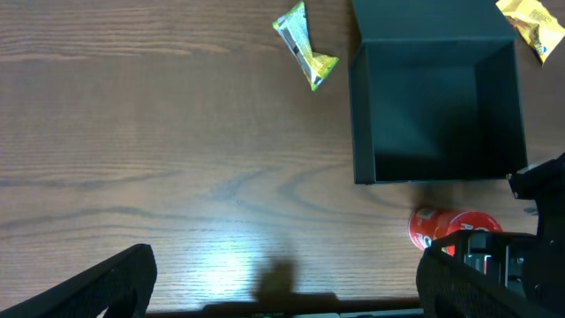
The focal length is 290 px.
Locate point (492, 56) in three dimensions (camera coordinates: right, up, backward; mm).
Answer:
(293, 146, -401)

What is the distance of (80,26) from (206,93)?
22.6cm

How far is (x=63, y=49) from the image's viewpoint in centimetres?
43.9

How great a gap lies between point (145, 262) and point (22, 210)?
47.6 centimetres

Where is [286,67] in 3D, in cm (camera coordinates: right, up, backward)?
(0.3, 14.1, -44.0)

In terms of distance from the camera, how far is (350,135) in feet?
1.42

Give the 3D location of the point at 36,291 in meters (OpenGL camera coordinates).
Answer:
(-0.357, -0.191, -0.409)

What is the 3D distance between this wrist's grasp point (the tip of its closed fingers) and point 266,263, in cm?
34.2

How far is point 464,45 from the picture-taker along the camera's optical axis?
37.1cm

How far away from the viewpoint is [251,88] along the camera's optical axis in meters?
0.44

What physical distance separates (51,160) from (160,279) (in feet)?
0.79

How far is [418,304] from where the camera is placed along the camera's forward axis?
41.1 centimetres

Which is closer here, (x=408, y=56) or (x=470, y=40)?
(x=470, y=40)

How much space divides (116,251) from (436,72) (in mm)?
550

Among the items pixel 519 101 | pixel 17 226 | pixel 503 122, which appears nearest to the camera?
pixel 519 101

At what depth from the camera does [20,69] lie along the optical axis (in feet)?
1.43

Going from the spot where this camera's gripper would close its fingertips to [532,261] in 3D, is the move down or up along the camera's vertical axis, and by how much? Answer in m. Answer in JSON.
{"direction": "down", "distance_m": 0.032}

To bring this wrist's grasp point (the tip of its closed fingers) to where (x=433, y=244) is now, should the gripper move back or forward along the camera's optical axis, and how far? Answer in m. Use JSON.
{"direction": "forward", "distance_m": 0.228}

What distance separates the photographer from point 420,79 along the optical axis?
438 millimetres

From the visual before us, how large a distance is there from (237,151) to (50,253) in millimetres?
310

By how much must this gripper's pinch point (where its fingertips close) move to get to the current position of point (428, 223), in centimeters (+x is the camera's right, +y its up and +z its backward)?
(18.5, -4.8, -27.0)

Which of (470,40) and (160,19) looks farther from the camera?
(160,19)

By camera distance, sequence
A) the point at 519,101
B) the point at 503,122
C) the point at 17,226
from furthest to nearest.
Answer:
the point at 17,226
the point at 503,122
the point at 519,101

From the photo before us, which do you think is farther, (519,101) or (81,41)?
(81,41)

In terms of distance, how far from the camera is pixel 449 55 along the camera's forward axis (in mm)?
398

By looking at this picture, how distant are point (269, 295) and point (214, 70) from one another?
13.55 inches

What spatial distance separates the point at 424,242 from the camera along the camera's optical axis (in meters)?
0.38
